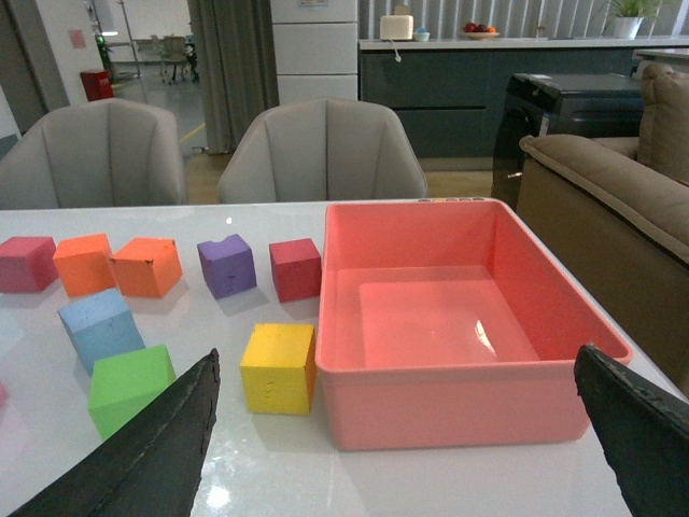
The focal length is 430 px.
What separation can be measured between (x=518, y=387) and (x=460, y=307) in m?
0.228

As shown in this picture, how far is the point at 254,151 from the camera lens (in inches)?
40.55

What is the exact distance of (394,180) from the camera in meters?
1.004

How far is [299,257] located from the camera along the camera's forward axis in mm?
555

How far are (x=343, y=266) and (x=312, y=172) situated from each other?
0.520m

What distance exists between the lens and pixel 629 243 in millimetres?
1114

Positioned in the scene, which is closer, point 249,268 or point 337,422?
point 337,422

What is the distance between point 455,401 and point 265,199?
818 mm

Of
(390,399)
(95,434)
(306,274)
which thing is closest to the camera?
(390,399)

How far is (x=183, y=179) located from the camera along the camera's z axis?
40.87 inches

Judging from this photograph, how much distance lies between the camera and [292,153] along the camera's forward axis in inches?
42.33

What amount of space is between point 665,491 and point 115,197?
125.3 centimetres

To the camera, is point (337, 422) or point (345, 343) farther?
point (345, 343)

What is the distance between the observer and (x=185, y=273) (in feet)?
2.134

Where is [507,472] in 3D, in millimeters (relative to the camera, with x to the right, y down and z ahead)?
(137, 176, 358)

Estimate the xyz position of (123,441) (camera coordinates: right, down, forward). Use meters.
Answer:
(-0.037, 0.030, 0.071)

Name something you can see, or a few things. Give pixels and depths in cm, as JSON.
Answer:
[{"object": "pink bin", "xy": [462, 415], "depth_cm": 34.8}, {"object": "yellow cube", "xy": [279, 368], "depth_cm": 37.9}]

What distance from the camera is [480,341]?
49.6 cm
